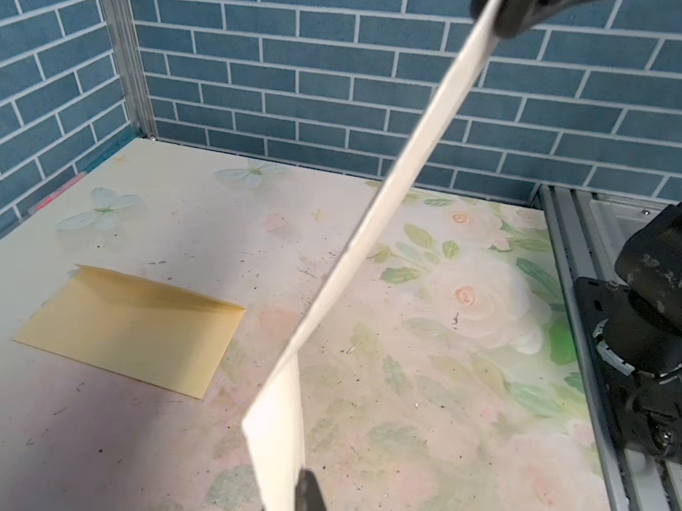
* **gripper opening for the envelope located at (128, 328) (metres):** 0.116
